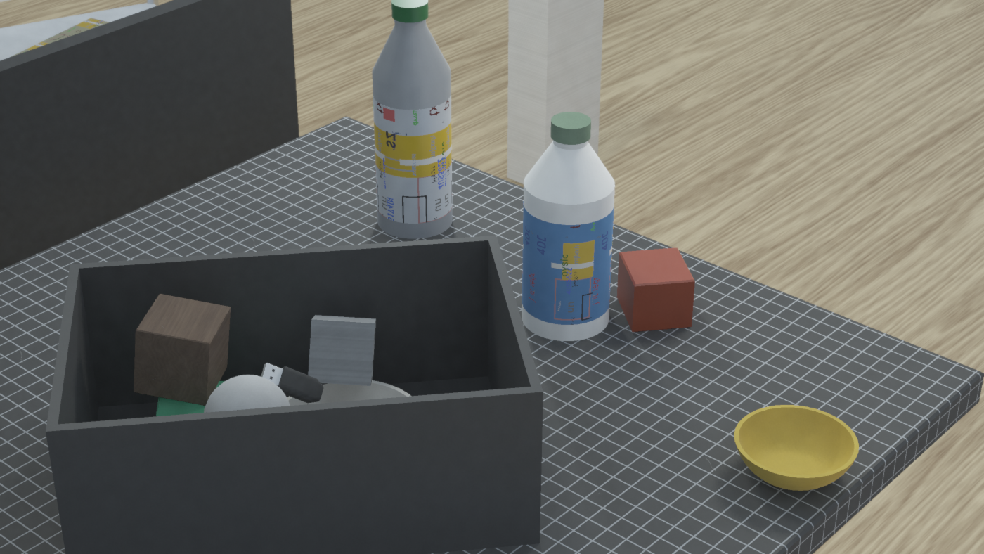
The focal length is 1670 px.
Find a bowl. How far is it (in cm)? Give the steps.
Location: (795, 446)
Endpoints: (736, 447), (858, 447)
Span in pixels = 858 - 736 = 122 px
Physical span ~ 8.2 cm
Depth = focal length * physical span / span in pixels = 1670 * 8.2 / 122 = 112.2 cm
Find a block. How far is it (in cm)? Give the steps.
Location: (655, 290)
Endpoints: (653, 250), (659, 329)
Span in pixels = sqrt((659 - 653)**2 + (329 - 250)**2) = 79 px
Physical span ~ 6.5 cm
Depth = focal length * physical span / span in pixels = 1670 * 6.5 / 79 = 137.4 cm
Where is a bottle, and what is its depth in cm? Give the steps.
Location: (567, 235)
Endpoints: (565, 340), (571, 112)
Span in pixels = sqrt((571 - 565)**2 + (340 - 112)**2) = 228 px
Physical span ~ 18.0 cm
Depth = focal length * physical span / span in pixels = 1670 * 18.0 / 228 = 131.8 cm
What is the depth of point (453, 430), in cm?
103.5
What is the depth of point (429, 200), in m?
1.425
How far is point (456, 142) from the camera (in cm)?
323.5
